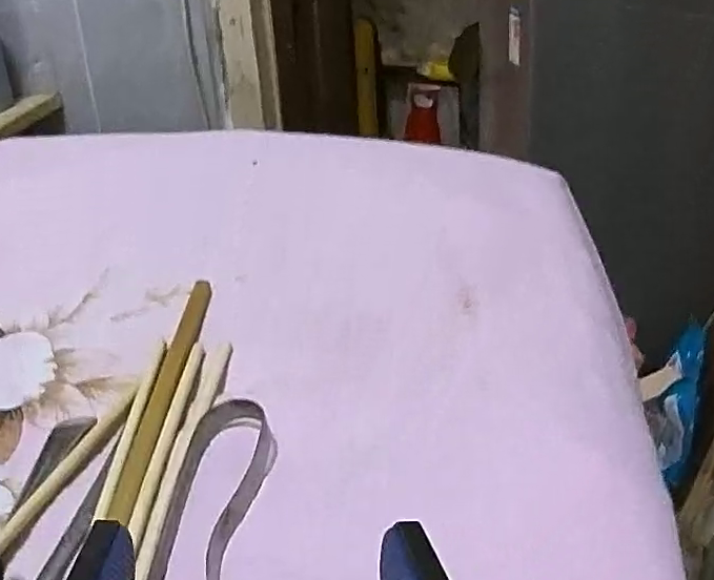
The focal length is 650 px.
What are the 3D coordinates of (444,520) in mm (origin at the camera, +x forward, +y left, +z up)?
(178, -27, -66)

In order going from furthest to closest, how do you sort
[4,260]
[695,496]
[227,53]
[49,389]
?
[695,496]
[227,53]
[4,260]
[49,389]

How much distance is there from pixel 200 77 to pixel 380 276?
49.6cm

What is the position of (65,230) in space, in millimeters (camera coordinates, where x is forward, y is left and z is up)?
(349, 167, 38)

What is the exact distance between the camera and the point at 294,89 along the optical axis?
2.795 ft

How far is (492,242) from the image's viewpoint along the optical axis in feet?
1.072

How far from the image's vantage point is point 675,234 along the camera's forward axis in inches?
42.99

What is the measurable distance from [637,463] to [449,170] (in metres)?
0.252

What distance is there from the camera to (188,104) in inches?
27.95

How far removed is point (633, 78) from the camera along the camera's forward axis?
37.81 inches

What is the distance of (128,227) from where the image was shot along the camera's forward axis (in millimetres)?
346

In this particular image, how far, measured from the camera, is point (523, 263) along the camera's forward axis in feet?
1.019

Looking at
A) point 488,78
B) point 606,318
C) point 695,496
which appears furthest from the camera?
point 488,78

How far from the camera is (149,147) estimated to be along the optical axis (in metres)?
0.451

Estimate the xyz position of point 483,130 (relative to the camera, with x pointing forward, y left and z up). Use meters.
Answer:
(1.455, -0.298, 0.370)

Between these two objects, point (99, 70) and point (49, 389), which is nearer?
point (49, 389)

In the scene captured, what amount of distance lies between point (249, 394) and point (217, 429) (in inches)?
0.82

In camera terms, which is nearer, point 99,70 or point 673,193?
point 99,70

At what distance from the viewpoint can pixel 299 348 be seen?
9.92 inches

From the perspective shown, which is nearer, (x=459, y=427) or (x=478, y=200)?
(x=459, y=427)

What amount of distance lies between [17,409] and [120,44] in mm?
577

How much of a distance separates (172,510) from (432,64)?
180.3 centimetres

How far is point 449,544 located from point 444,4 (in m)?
1.892
